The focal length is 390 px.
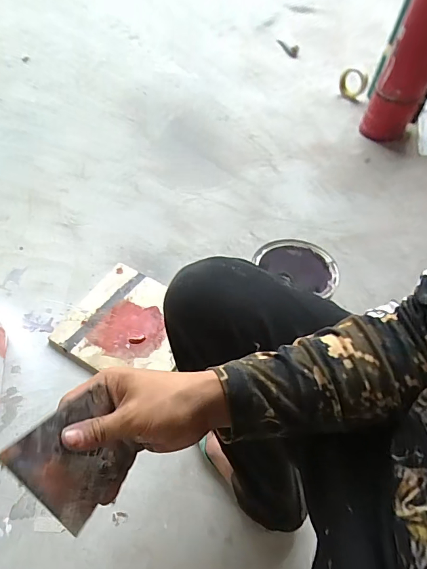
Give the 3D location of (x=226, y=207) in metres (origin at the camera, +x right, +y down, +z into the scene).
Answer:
(0.023, -0.207, 1.197)

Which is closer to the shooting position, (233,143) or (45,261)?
(45,261)

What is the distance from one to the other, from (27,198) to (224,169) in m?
0.589

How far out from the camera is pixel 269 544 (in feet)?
2.084

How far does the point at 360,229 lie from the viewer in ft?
3.808

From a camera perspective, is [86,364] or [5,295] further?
[5,295]

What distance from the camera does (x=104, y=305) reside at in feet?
2.979

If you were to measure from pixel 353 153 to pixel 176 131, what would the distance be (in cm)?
55.6

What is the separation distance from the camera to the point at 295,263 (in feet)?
2.791

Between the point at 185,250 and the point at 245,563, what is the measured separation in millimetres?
740

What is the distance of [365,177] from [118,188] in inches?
28.39

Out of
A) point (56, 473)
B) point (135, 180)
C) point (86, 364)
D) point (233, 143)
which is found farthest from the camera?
point (233, 143)

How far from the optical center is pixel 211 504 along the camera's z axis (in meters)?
0.660

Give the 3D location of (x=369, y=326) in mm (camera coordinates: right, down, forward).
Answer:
(137, 44, 383)

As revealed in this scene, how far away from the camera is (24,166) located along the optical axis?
1.171 metres

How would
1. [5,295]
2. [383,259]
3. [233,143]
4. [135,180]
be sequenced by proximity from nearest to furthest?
[5,295]
[383,259]
[135,180]
[233,143]

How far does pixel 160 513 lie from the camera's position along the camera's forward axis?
63.1cm

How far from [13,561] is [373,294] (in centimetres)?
94.4

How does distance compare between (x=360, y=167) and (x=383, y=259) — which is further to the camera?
(x=360, y=167)

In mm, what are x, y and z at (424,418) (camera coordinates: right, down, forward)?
(165, 111, 331)

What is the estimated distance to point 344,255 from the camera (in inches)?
42.90

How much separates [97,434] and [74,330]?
0.610m

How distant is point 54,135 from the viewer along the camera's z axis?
1.299 m
